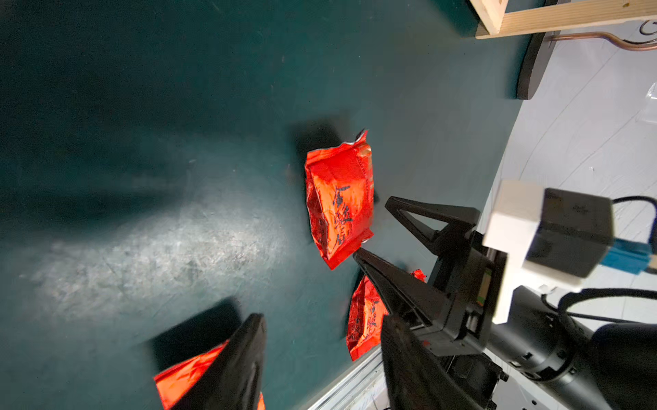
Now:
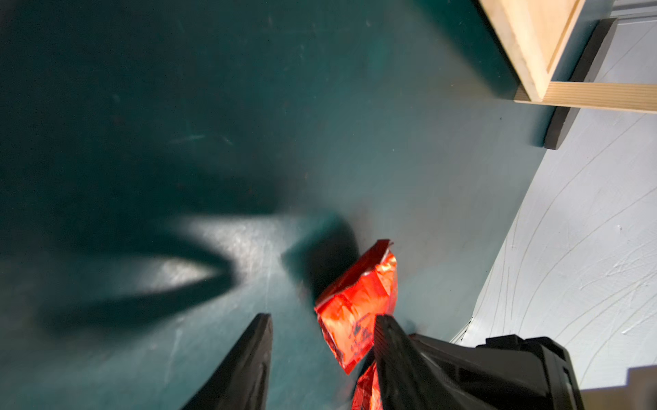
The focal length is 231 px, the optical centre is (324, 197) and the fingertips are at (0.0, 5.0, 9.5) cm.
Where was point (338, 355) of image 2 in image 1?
[323, 227]
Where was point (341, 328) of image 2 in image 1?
[326, 189]
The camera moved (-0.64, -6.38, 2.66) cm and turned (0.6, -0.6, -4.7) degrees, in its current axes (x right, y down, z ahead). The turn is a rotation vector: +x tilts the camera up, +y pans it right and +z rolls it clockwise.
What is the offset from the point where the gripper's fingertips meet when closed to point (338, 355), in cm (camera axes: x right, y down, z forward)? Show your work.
In image 1: (323, 227)
Lens distortion: small
Without the rotation = (323, 227) rotated by (-0.6, 0.6, 4.7) degrees = (323, 229)
Shift in y = 229 - 355 = -126 px
Pixels from centre = 229 - 197 = 32 px
Depth = (focal length * move down - pixels from centre * move ahead) / shift = (231 * (-6.38) - 32 * 2.66) / (-126) = (-1473.78 - 85.12) / (-126) = -1558.9 / (-126) = 12.4 cm
Right of the camera: about 0.8 cm
Down from the camera: about 8.0 cm
Offset = (right, down, depth) - fingertips = (0.8, 8.0, 12.4) - (0.0, 5.0, 9.5) = (0.8, 3.0, 2.9) cm
Between the fingers? no
